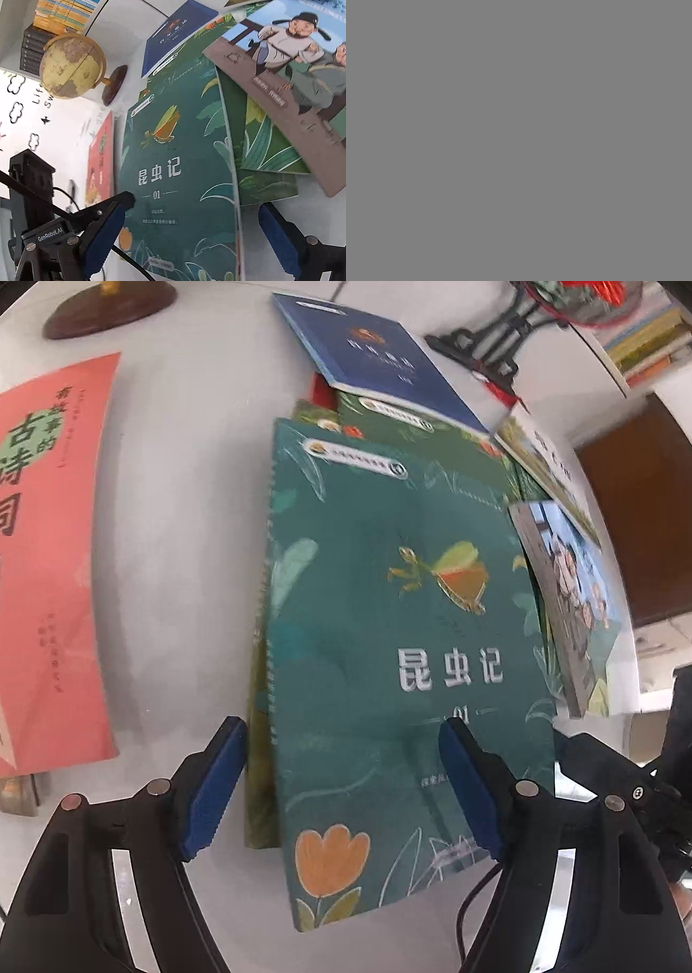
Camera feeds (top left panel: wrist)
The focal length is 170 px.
### ok so the blue book at (176, 34) and the green insect book at (182, 181), which one is further away from the camera in this shot
Answer in a sentence.
For the blue book at (176, 34) versus the green insect book at (182, 181), the deeper object is the blue book.

### the depth at the globe at (71, 68)? Answer in a sentence.
The globe at (71, 68) is at a depth of 13 inches.

### Estimate, in the real 3D scene, the distance from the green insect book at (182, 181) to the globe at (71, 68). Answer in a sentence.
The vector from the green insect book at (182, 181) to the globe at (71, 68) has a length of 15 inches.

### Need depth of the surface at (86, 34) from the camera. Answer in a sentence.
From the viewpoint of this photo, the surface at (86, 34) is 16 inches away.

### Depth-wise, the surface at (257, 264) or the surface at (161, 217): which comes first? Answer in a sentence.
Depth-wise, of the surface at (257, 264) and the surface at (161, 217), the nearer is the surface at (257, 264).

